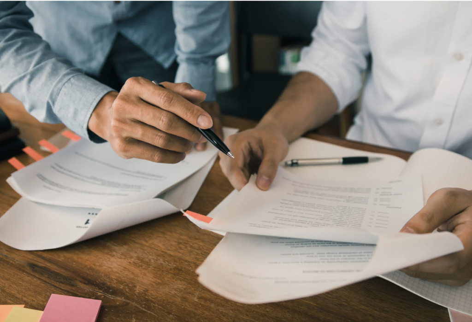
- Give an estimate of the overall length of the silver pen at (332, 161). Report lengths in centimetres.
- roughly 13 centimetres
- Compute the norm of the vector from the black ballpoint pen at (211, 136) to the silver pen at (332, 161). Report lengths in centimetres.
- roughly 19 centimetres
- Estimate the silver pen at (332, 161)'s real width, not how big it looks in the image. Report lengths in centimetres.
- roughly 1 centimetre
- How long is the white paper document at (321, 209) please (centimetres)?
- roughly 26 centimetres
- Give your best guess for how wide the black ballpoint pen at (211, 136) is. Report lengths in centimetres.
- roughly 1 centimetre
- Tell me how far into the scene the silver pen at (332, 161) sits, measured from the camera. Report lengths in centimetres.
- roughly 62 centimetres
